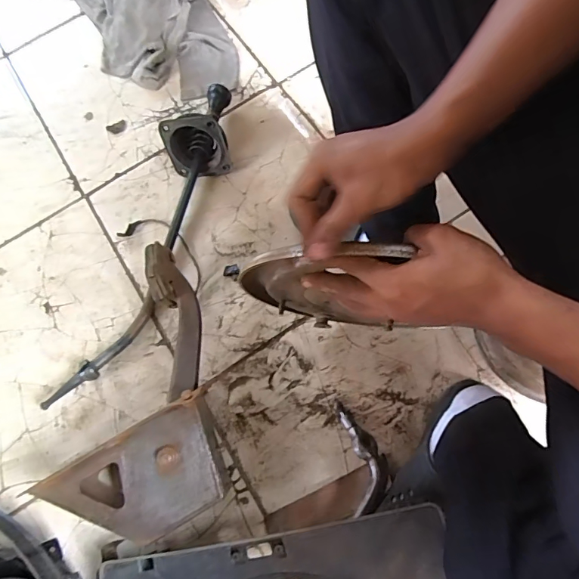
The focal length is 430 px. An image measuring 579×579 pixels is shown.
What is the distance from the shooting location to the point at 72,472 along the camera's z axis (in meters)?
0.528

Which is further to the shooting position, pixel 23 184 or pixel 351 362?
pixel 23 184

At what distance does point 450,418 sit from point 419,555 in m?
0.154

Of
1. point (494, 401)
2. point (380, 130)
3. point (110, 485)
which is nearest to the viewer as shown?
point (380, 130)

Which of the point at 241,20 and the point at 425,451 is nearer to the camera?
the point at 425,451

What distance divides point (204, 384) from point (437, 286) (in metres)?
0.410

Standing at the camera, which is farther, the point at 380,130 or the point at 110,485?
the point at 110,485

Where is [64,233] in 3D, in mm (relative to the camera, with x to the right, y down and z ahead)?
(-375, -94, 718)

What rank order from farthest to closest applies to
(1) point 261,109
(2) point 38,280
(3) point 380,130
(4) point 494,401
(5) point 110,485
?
(1) point 261,109, (2) point 38,280, (5) point 110,485, (4) point 494,401, (3) point 380,130

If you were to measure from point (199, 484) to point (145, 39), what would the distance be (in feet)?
2.515

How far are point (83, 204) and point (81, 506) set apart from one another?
1.531 ft

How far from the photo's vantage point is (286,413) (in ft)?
2.005

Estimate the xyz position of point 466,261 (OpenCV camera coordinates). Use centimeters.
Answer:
(12.8, -2.1, 31.2)

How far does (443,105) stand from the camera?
308mm

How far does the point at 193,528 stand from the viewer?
568 millimetres

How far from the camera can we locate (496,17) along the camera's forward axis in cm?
30.9

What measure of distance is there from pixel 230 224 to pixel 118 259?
0.624ft

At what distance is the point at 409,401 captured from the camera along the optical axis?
603 millimetres

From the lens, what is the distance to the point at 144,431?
537 mm

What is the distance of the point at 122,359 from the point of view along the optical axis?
64.6cm

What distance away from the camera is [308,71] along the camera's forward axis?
0.794 metres

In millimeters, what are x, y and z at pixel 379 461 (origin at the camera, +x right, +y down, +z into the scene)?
(115, 221, 553)

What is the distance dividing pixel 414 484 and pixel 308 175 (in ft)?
1.262
